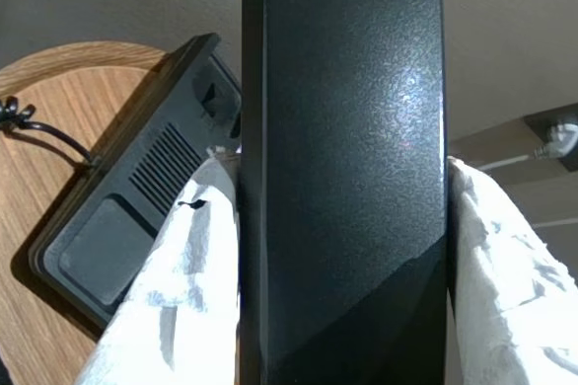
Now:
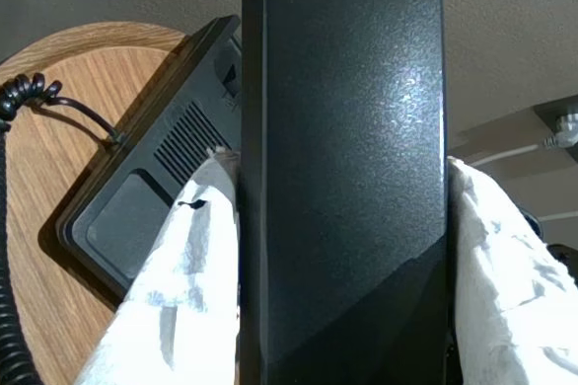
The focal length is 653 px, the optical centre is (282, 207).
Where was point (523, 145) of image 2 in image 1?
[513, 155]
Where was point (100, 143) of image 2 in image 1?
[75, 166]
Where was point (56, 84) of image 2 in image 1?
[30, 108]
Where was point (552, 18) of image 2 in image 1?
[540, 30]
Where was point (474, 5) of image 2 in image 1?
[461, 18]
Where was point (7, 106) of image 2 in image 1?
out of view
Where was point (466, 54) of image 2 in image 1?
[454, 66]
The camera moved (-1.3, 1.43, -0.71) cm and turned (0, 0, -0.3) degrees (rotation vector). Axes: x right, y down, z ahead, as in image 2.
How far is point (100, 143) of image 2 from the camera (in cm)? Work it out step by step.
In image 1: (75, 166)
Lens distortion: small
Corrected for the turn = (75, 166) rotated by (0, 0, 0.3) degrees = (75, 165)
Shift in x = 75 − 100 = -25 px
Pixels from centre = 75 − 282 = -207 px
Depth = (focal length × move right − pixels from centre × move ahead) ÷ shift = (653 × (-1.3) − (-207) × (-0.71)) ÷ (-25) = (-848.9 − 146.97) ÷ (-25) = -995.87 ÷ (-25) = 39.8 cm
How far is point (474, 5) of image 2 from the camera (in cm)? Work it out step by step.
In image 1: (461, 18)
Lens distortion: small
Corrected for the turn = (461, 18) rotated by (0, 0, 0.3) degrees = (462, 19)
Shift in y = 19 − 5 = 14 px
Pixels from centre = 19 − 207 = -188 px
Depth = (focal length × move down − pixels from centre × move ahead) ÷ shift = (653 × 1.43 − (-188) × (-0.71)) ÷ 14 = (933.79 − 133.48) ÷ 14 = 800.31 ÷ 14 = 57.2 cm
